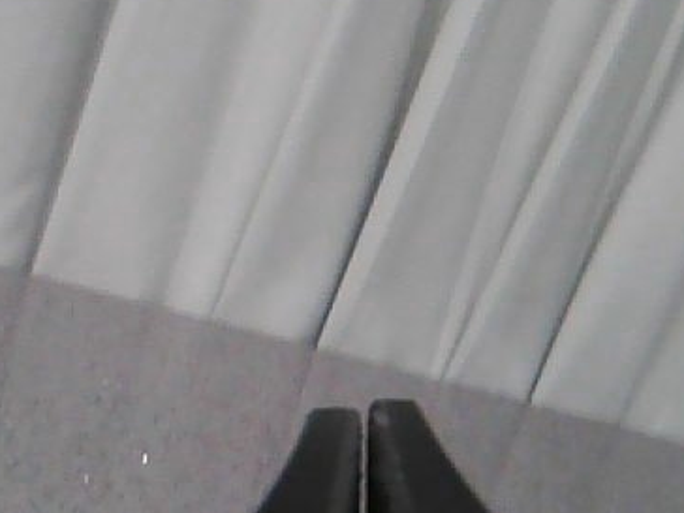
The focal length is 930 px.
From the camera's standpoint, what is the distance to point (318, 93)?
0.83 m

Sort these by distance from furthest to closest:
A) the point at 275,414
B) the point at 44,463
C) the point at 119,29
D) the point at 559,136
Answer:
the point at 559,136 → the point at 119,29 → the point at 275,414 → the point at 44,463

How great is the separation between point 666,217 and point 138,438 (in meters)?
0.55

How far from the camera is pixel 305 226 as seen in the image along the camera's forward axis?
879mm

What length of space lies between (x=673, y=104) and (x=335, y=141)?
326 millimetres

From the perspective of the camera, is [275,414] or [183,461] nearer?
[183,461]

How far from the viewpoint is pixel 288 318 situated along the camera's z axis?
0.90m

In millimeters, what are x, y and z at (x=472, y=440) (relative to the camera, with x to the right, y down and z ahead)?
(114, 160, 809)

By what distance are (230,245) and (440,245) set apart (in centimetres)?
20.4

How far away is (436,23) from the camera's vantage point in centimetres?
84.5

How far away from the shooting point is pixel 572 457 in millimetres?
844

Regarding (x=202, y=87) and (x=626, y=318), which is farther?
(x=626, y=318)

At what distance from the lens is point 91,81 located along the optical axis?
0.82m

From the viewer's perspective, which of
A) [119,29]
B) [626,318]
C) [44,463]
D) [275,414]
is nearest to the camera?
[44,463]

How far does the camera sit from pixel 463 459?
2.526 ft

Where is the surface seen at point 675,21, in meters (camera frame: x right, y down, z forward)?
(0.317, -0.224, 0.872)

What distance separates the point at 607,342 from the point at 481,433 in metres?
0.19

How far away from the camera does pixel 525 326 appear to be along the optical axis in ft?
3.06

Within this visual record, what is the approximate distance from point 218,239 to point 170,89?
14.8cm

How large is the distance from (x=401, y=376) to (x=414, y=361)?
39mm

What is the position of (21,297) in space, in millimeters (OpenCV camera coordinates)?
(-272, 35, 795)

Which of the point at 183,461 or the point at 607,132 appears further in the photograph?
the point at 607,132

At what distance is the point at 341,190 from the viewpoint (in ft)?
2.87
